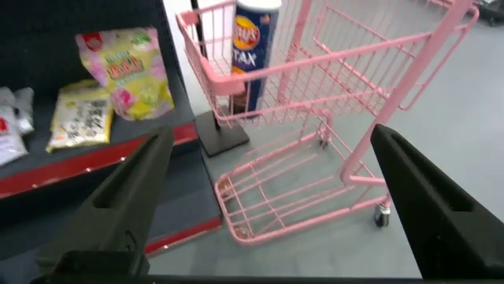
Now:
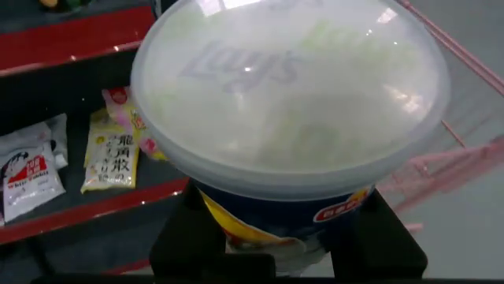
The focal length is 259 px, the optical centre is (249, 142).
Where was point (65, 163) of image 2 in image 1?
[30, 128]
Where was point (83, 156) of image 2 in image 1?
[50, 122]
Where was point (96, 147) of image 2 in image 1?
[65, 109]
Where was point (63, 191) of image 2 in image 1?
[26, 152]
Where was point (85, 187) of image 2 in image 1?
[52, 145]
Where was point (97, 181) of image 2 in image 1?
[66, 138]
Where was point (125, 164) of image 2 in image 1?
[98, 122]
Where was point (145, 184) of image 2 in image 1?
[120, 141]
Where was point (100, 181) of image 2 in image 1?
[69, 138]
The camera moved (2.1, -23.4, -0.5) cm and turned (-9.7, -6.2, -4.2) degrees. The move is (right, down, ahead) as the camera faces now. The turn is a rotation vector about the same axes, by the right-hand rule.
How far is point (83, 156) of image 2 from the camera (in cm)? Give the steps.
In image 1: (50, 122)
Lens distortion: small
Without the rotation = (50, 122) rotated by (9.7, 6.2, 4.2) degrees = (89, 67)
Disparity in y = 67 − 156 = -89 px
Pixels from centre = 67 − 142 = -75 px
Depth = (focal length × move down − pixels from centre × move ahead) ÷ disparity = (259 × (-23.4) − (-75) × (-0.5)) ÷ (-89) = (-6060.6 − 37.5) ÷ (-89) = -6098.1 ÷ (-89) = 68.5 cm
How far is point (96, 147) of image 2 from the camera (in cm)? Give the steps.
In image 1: (65, 109)
Lens distortion: small
Without the rotation = (65, 109) rotated by (9.7, 6.2, 4.2) degrees = (102, 55)
Disparity in y = 55 − 147 = -92 px
Pixels from centre = 55 − 142 = -87 px
Depth = (focal length × move down − pixels from centre × move ahead) ÷ disparity = (259 × (-23.4) − (-87) × (-0.5)) ÷ (-92) = (-6060.6 − 43.5) ÷ (-92) = -6104.1 ÷ (-92) = 66.3 cm
